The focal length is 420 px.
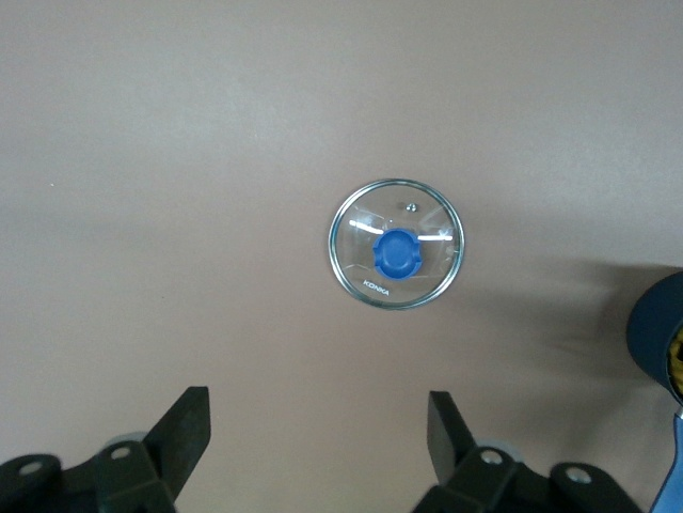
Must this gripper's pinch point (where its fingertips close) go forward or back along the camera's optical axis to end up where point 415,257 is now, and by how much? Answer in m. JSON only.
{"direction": "forward", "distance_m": 0.324}

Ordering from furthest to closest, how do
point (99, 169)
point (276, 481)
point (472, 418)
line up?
point (276, 481) → point (472, 418) → point (99, 169)

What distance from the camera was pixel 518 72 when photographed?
19.14 inches

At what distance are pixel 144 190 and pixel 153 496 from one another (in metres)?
0.534

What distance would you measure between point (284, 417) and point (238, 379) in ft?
0.288

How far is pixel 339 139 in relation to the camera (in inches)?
20.32

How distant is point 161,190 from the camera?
0.545m

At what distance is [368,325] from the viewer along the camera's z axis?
568 mm

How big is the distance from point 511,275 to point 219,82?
17.52 inches

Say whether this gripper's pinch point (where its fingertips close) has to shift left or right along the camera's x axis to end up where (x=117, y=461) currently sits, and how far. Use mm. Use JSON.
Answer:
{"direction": "left", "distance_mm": 47}

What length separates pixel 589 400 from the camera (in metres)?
0.573

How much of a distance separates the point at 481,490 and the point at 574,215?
1.675 feet

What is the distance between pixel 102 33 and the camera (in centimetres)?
50.5

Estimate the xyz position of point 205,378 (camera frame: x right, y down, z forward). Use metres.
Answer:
(-0.204, 0.172, 0.603)

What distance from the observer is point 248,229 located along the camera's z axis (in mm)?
549

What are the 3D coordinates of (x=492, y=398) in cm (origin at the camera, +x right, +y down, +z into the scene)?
(20.8, 19.3, 58.1)

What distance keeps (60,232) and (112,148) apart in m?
0.144

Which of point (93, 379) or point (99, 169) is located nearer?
point (99, 169)

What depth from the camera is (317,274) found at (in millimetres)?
557

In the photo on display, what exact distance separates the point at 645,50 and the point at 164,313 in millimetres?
688

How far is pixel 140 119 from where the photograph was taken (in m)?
0.525

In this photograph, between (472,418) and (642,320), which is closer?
(642,320)

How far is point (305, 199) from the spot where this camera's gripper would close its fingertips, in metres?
0.399

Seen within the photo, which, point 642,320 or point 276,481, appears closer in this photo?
point 642,320

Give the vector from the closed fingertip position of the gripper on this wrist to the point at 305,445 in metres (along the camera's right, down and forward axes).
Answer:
(-0.048, 0.213, 0.452)

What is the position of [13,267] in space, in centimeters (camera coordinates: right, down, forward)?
(-47.0, 0.9, 58.2)

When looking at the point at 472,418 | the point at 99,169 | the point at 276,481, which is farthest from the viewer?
the point at 276,481
